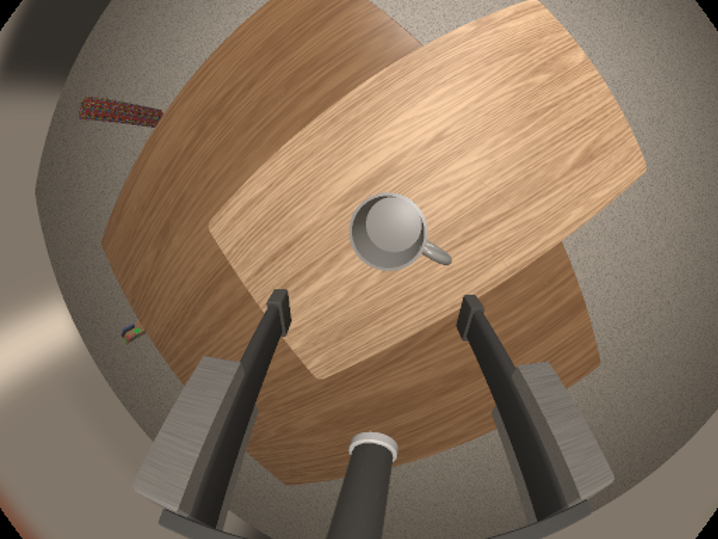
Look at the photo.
From the viewpoint of this photo, the spot at [483, 497] is 153.2 cm away.
Comparing how far the spot at [333, 459] and the mug at [391, 233] are from the camera, the farther is the spot at [333, 459].
Relative to the camera, the spot at [478, 48] sits at a depth of 23.7 cm.
